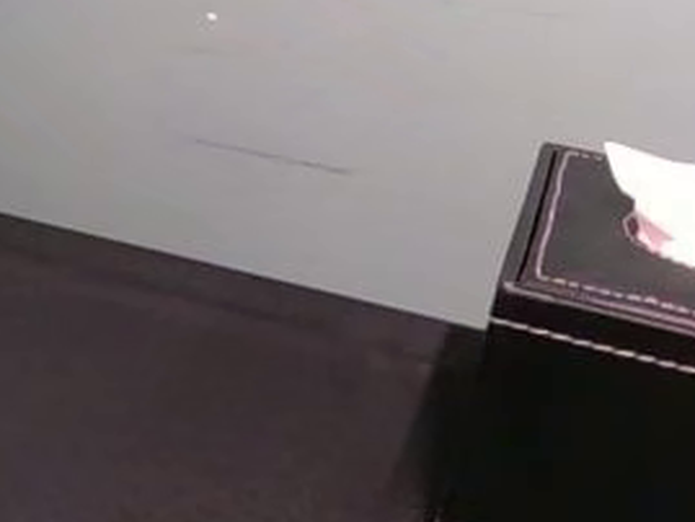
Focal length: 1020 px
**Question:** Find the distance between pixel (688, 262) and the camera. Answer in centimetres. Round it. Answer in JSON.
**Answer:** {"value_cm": 30}

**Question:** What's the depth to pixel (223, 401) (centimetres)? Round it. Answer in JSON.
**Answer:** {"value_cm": 37}

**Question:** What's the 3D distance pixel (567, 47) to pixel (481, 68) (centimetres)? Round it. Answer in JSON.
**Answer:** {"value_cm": 5}

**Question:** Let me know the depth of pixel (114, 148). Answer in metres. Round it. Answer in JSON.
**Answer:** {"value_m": 0.75}

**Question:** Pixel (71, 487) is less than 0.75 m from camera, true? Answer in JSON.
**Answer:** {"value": true}

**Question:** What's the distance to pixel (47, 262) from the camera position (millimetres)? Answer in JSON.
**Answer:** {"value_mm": 437}

